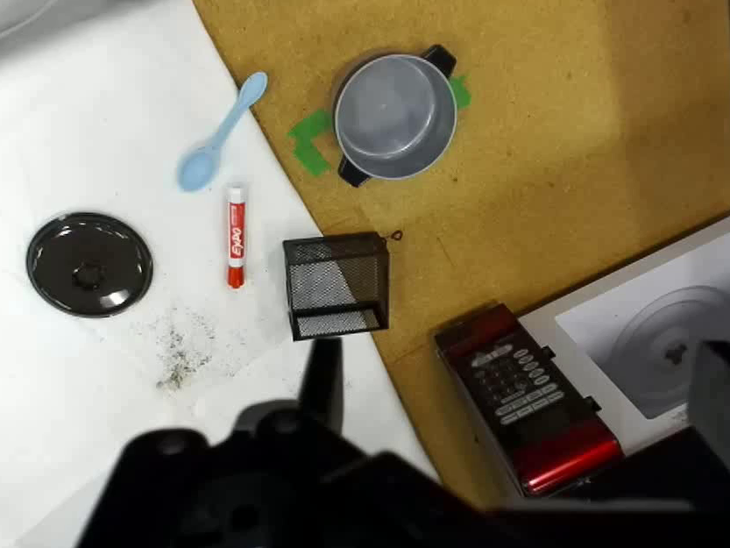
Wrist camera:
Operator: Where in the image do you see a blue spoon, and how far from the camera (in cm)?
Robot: (223, 135), 66cm
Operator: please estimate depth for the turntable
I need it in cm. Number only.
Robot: 91
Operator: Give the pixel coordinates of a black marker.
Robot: Black marker not found
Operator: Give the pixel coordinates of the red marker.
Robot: (237, 236)
